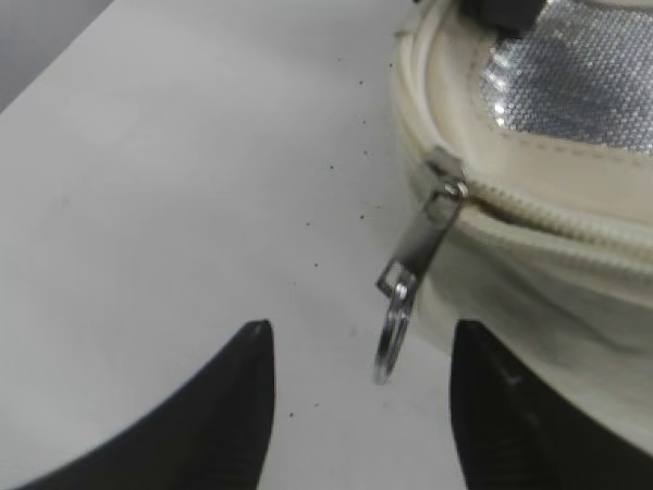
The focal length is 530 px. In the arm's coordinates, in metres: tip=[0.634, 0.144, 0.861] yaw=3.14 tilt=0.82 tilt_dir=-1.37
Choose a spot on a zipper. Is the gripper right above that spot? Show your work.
Zipper: pixel (566, 223)
Spot straight below the gripper: (412, 411)
Error right in the picture ≈ 0.044 m
Error up in the picture ≈ 0.024 m
Picture right, in the arm's axes = (cos(yaw), sin(yaw)) = (cos(3.14), sin(3.14)) = (-1.000, 0.002)
Picture up, in the arm's axes = (-sin(yaw), cos(yaw)) = (-0.002, -1.000)
Move = error right × picture right + error up × picture up = 0.044 × (-1.000, 0.002) + 0.024 × (-0.002, -1.000) = (-0.044, -0.024) m
Goal = tip + move = (0.634, 0.144) + (-0.044, -0.024) = (0.590, 0.120) m
Length of the move = √((-0.044)² + (-0.024)²) = 0.050 m
Lined up (within 0.02 m)? 0.050 ≥ 0.02, so no
